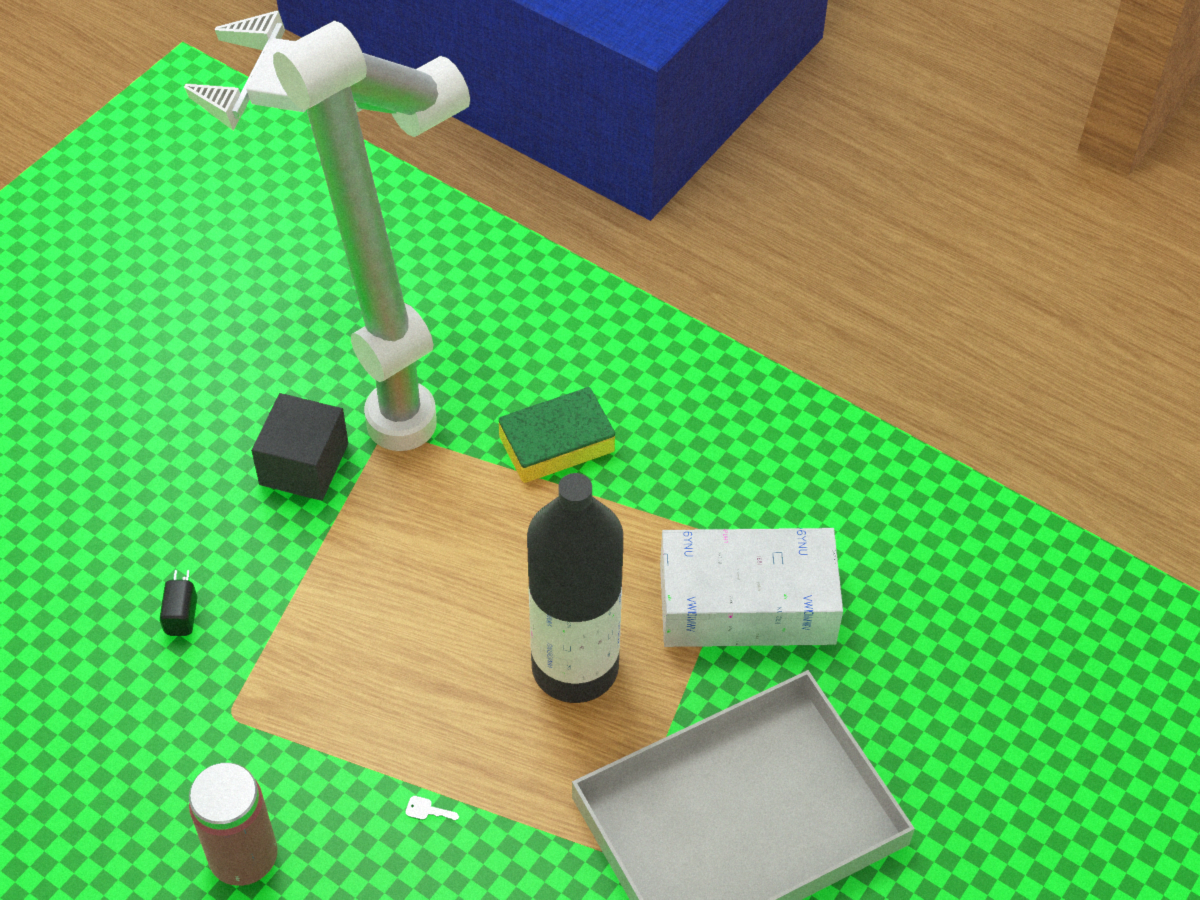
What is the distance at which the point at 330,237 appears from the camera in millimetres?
2299

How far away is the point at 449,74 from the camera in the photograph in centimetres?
194.8

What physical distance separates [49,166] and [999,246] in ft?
5.897

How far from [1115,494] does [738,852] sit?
1.558 meters

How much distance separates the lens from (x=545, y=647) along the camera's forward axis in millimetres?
1872

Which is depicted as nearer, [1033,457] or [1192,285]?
[1033,457]

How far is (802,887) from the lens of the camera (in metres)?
1.795

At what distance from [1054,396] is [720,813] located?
1.647 meters

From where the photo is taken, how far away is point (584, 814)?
6.090 ft

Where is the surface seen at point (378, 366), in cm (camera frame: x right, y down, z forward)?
(-22.6, -8.5, 199.9)

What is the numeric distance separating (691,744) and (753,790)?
0.250 feet

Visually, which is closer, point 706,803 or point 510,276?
point 706,803

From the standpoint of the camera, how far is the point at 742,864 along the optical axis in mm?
1838

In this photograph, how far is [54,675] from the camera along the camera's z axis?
195.2 centimetres

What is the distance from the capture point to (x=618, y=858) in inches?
71.08

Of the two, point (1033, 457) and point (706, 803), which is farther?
point (1033, 457)

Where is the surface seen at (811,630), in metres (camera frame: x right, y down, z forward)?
(0.211, 0.180, 1.957)
